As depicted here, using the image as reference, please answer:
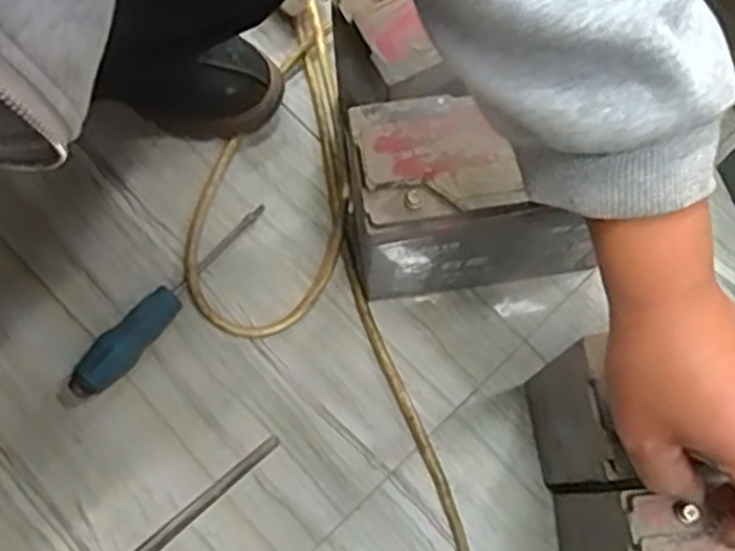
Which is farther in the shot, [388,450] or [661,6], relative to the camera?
[388,450]

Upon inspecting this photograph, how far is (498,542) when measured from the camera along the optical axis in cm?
54.3

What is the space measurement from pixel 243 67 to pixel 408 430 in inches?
11.90

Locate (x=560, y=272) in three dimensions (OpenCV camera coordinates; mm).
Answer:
(147, -2, 591)

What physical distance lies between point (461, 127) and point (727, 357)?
0.647ft

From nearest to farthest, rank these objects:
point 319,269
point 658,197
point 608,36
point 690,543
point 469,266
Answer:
point 608,36 → point 658,197 → point 690,543 → point 469,266 → point 319,269

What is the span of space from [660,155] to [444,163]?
15.8 centimetres

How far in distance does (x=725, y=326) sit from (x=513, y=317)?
10.20 inches

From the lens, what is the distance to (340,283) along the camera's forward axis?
0.595m

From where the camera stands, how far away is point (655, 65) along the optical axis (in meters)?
0.279

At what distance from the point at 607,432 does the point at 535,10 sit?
0.234 m

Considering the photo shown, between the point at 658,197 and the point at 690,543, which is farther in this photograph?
the point at 690,543

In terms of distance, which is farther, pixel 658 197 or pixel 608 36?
pixel 658 197

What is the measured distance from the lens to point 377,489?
55.6 cm

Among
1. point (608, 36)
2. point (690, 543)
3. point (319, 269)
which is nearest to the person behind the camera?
point (608, 36)

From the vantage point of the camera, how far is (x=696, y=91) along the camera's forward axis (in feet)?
0.941

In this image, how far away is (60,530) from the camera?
0.551m

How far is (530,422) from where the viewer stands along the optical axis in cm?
56.9

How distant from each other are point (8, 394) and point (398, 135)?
0.352 m

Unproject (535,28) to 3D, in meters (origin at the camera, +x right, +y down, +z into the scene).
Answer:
(0.059, -0.087, 0.272)

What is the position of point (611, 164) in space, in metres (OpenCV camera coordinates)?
(0.097, -0.044, 0.306)

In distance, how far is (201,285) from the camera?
1.938 feet

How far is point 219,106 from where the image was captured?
0.601 metres
